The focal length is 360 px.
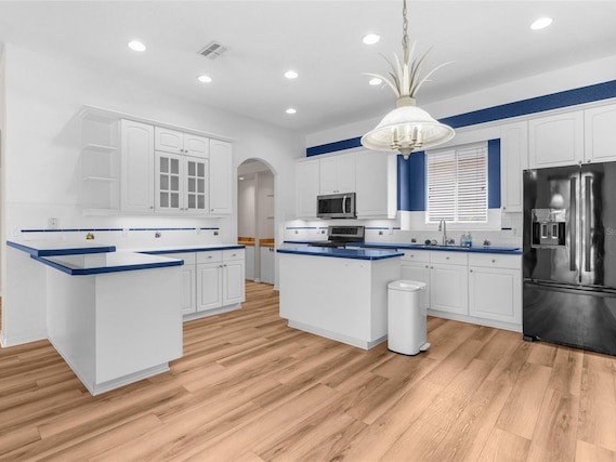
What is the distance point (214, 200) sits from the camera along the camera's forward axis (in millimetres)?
5049

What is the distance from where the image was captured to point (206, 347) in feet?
11.4

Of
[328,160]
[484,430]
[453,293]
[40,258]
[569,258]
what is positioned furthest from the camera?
[328,160]

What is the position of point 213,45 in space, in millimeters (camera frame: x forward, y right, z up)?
(3552, -947, 1859)

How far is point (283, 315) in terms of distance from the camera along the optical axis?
4166 mm

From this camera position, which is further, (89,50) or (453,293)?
(453,293)

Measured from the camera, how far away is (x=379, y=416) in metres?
2.33

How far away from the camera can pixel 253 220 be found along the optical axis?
7.80 metres

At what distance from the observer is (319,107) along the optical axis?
547cm

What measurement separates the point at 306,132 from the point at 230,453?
588 centimetres

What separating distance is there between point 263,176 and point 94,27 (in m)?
4.64

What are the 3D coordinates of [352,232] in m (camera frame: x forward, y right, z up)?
(6.15, 0.76, -0.02)

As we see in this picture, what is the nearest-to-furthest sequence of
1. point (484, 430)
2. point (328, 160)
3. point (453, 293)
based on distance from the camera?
point (484, 430)
point (453, 293)
point (328, 160)

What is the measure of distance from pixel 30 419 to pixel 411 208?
4977 mm

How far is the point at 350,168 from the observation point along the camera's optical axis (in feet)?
19.4

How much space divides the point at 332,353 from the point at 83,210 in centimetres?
316

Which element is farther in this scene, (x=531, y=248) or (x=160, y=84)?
(x=160, y=84)

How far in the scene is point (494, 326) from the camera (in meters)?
4.22

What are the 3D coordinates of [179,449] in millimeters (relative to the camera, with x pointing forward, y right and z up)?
(1990, -727, -1232)

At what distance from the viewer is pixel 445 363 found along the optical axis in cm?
317

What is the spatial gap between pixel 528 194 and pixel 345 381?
2728 millimetres

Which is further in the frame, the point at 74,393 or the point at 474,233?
the point at 474,233

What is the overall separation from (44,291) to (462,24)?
493cm
